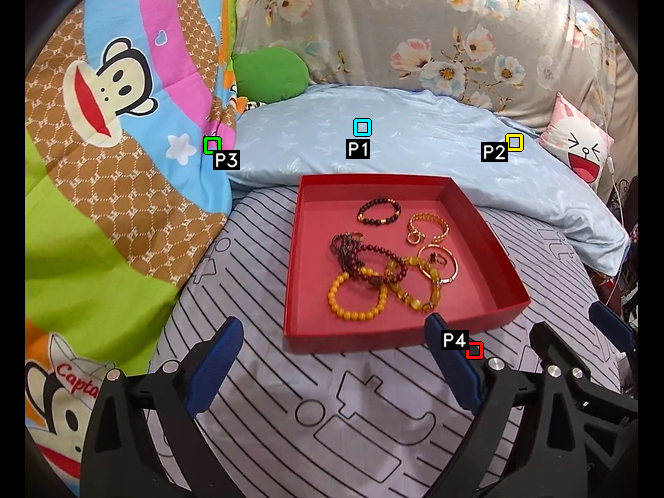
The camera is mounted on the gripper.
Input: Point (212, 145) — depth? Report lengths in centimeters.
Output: About 37.6 centimeters.
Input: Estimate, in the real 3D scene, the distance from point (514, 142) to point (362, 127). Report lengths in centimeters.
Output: About 60.7 centimeters.
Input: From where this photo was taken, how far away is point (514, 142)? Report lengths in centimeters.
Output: About 59.9 centimeters.
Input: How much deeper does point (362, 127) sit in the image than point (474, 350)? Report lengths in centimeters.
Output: About 43.2 centimeters.
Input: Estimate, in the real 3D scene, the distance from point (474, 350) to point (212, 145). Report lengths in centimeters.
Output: About 47.8 centimeters.
